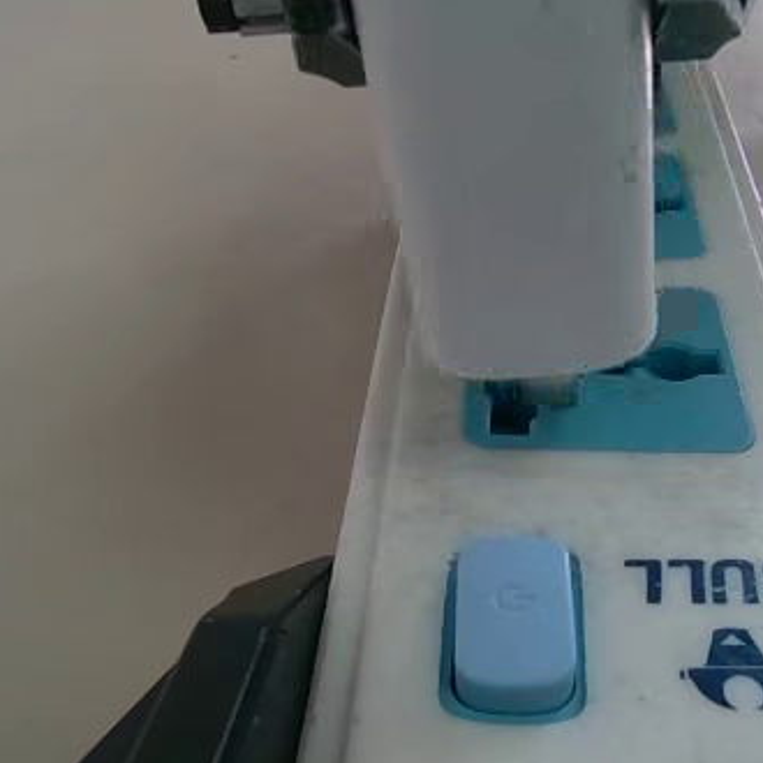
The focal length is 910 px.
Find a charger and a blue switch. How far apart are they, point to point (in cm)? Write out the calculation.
Charger: at (514, 169), depth ≈ 7.7 cm
Blue switch: at (514, 632), depth ≈ 8.3 cm
Gap across the image ≈ 4.0 cm
Depth gap = 8.3 - 7.7 = 0.6 cm
Distance = √(gap across the image² + depth gap²) = √(4.0² + 0.6²) = 4.0 cm
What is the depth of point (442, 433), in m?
0.107
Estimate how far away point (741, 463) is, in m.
0.104
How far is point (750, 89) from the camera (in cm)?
25.3
